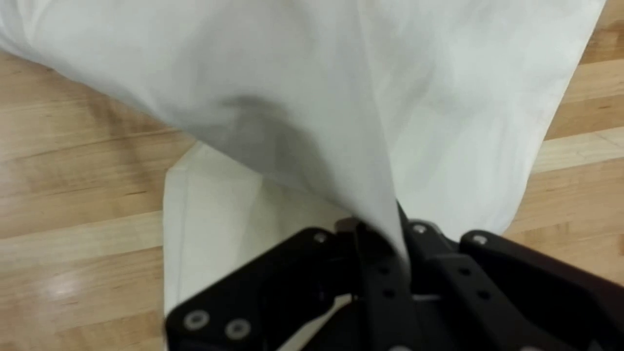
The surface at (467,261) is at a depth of 10 cm.
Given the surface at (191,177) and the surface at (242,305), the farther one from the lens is the surface at (191,177).
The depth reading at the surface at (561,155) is 27 cm.
